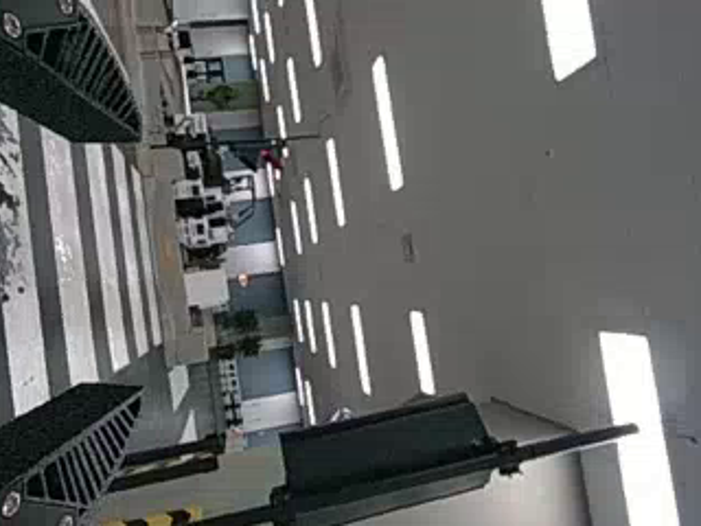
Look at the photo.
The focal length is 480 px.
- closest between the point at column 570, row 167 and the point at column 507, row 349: The point at column 570, row 167
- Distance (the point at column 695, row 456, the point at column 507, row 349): 1.24 m
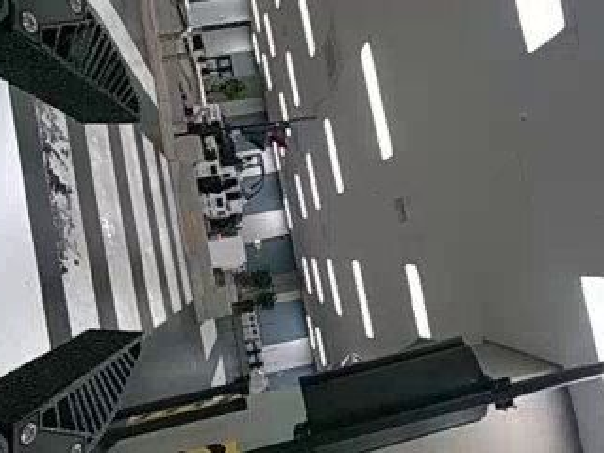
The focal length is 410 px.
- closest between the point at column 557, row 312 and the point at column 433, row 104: The point at column 557, row 312
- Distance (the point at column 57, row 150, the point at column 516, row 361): 3.18 m
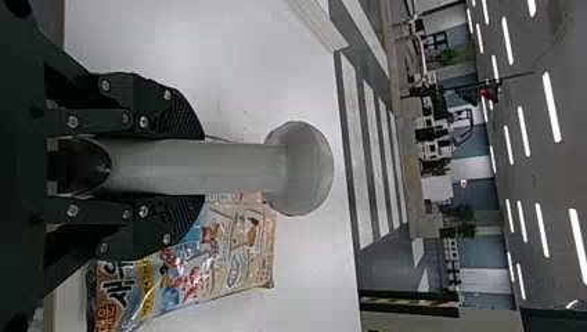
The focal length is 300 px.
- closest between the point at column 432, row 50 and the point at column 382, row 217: The point at column 382, row 217
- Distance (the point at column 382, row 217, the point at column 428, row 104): 5.67 m
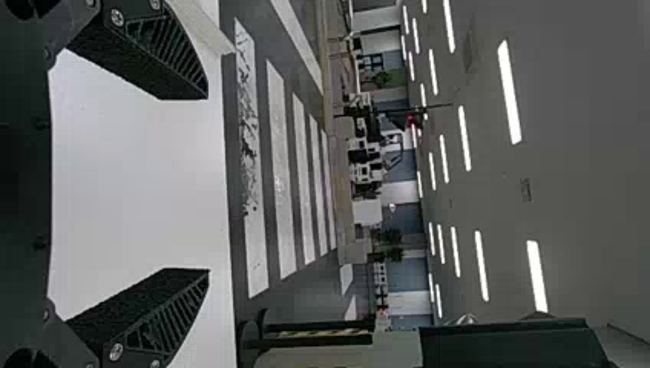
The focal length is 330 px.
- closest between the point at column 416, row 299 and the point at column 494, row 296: The point at column 494, row 296
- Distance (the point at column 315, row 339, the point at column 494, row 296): 4.45 m
